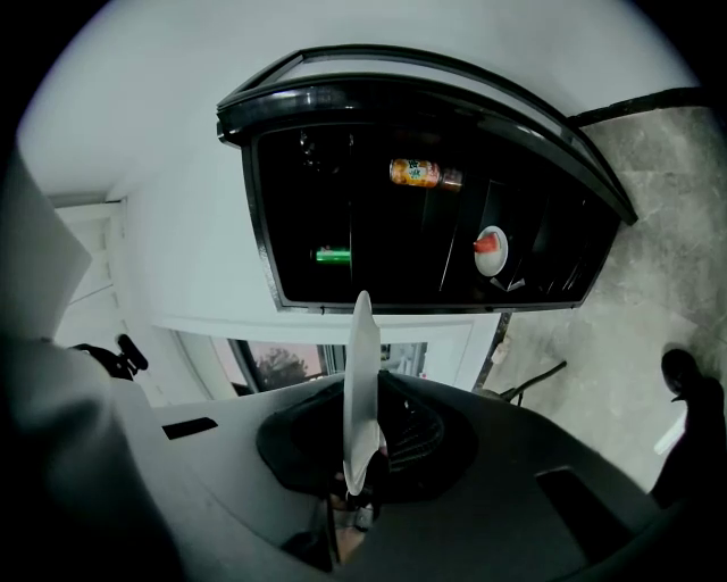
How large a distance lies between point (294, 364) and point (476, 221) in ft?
4.685

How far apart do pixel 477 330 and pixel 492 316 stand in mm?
107

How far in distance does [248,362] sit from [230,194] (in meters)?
1.253

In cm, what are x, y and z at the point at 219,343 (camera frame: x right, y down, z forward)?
(-120.5, 42.8, 108.1)

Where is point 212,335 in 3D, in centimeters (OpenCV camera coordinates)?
(-92.0, 26.6, 77.8)

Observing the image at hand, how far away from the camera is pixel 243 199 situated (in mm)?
517

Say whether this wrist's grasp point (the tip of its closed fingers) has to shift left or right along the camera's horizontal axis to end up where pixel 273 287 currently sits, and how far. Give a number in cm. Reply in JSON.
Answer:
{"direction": "left", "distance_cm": 19.1}

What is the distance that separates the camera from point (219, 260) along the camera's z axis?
61.1cm

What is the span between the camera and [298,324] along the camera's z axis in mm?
764

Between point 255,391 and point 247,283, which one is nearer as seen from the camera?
point 247,283

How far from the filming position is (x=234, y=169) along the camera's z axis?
466 millimetres

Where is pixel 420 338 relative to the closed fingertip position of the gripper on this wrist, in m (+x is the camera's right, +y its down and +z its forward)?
(0.249, 0.182, 0.704)

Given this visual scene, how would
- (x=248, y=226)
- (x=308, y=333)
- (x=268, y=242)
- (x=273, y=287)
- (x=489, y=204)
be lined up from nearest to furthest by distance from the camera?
(x=268, y=242)
(x=273, y=287)
(x=489, y=204)
(x=248, y=226)
(x=308, y=333)

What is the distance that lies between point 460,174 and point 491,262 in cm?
25.6

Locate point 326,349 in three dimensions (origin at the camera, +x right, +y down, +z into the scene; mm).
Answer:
(-307, 408, 1129)

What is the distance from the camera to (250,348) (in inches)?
45.85

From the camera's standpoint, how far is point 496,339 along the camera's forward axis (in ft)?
2.808

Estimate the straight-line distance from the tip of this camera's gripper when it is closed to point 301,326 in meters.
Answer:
0.746

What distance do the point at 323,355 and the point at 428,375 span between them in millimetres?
764

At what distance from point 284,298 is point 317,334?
1.617ft

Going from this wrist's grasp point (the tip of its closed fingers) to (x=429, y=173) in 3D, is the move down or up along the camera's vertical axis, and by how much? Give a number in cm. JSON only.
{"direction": "up", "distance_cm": 31.3}

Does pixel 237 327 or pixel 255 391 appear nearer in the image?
pixel 237 327

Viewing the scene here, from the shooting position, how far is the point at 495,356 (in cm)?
85.5

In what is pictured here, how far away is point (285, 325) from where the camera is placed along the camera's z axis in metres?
0.764

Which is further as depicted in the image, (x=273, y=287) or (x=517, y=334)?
(x=517, y=334)

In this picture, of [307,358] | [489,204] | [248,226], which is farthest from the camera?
[307,358]

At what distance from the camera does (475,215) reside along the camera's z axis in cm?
47.3
